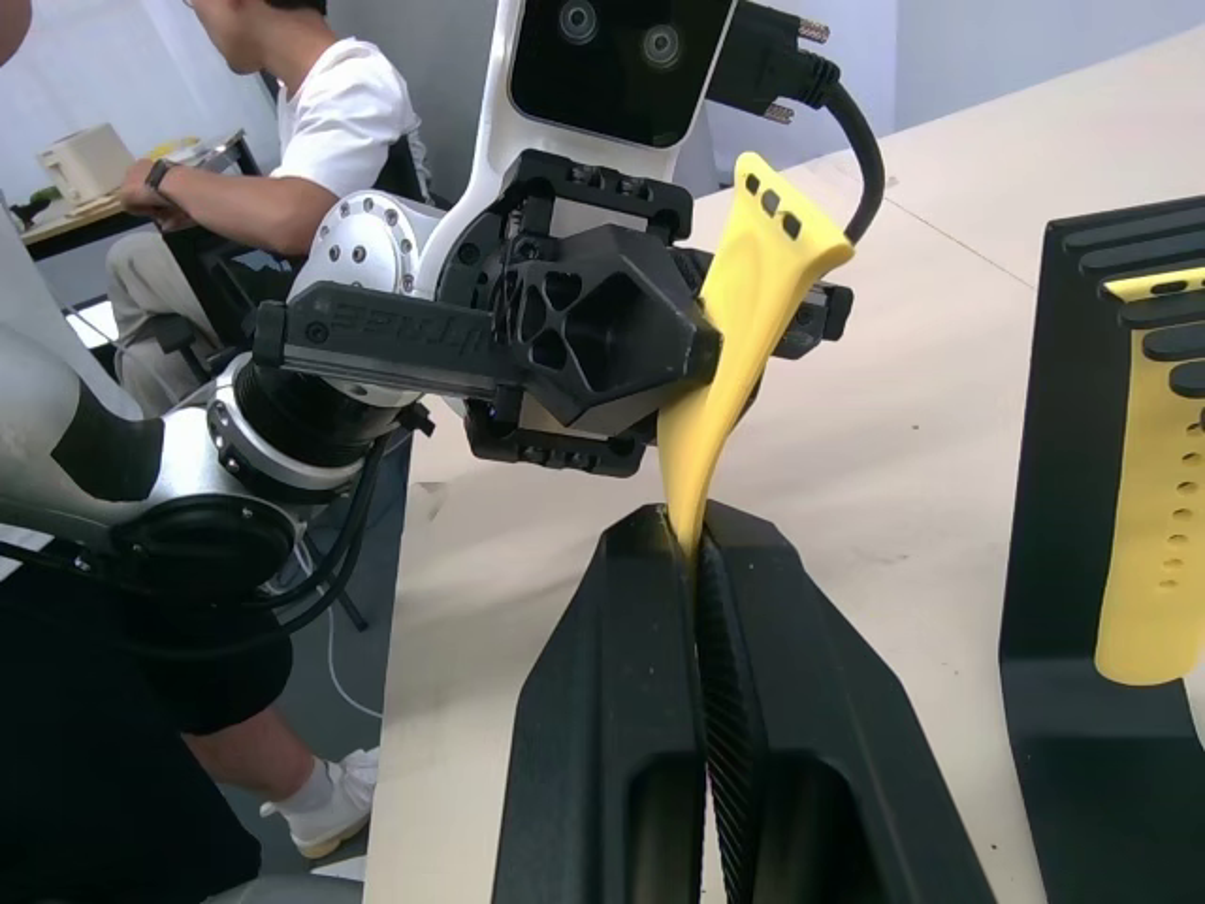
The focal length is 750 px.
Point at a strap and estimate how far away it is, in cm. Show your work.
Pixel: (735, 321)
Edge pixels: (688, 559), (799, 192)
Apparent size = √((799 - 688)² + (559 - 192)²) = 383 px
Physical size ≈ 4.1 cm
Distance from the camera = focal length · physical size / apparent size = 750 · 4.1 / 383 = 8.0 cm
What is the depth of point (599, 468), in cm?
18.5
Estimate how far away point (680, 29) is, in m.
0.159
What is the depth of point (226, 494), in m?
0.302
